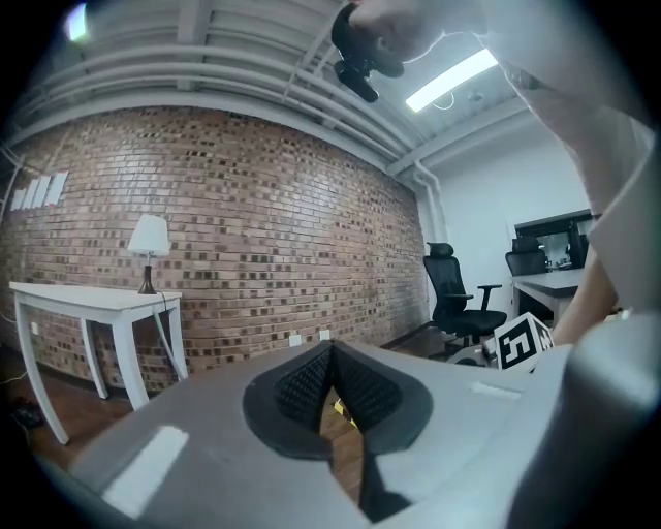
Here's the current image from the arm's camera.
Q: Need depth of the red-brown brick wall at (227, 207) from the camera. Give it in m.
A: 0.93
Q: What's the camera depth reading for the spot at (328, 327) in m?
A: 1.24
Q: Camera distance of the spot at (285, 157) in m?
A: 1.22
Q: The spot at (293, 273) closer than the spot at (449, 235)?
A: Yes
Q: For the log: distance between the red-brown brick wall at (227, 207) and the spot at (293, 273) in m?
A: 0.67
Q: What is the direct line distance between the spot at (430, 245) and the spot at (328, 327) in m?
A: 1.26
